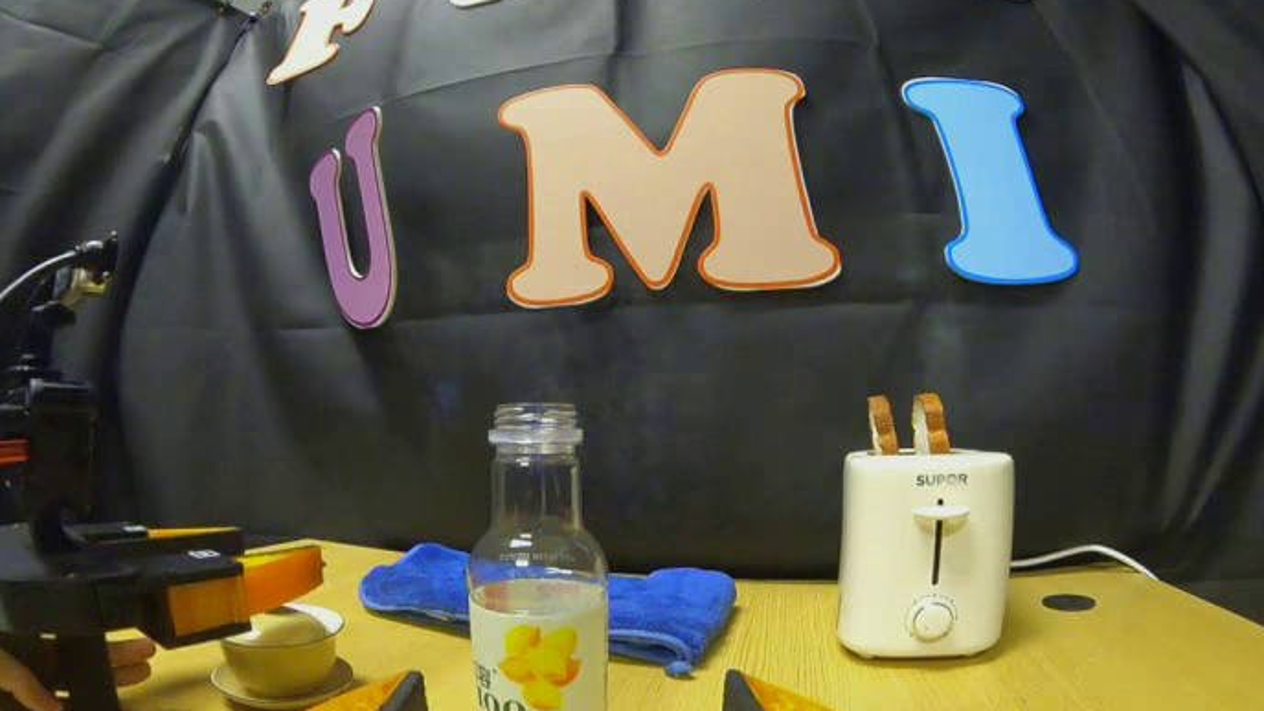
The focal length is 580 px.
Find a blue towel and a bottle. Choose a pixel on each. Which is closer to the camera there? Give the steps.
Blue towel: at (673, 603), depth ~ 49.0 cm
Bottle: at (535, 566), depth ~ 24.7 cm
Depths: 24.7 < 49.0
Answer: bottle
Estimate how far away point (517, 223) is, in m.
0.715
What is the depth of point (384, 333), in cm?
80.0
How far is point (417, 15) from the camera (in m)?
0.762
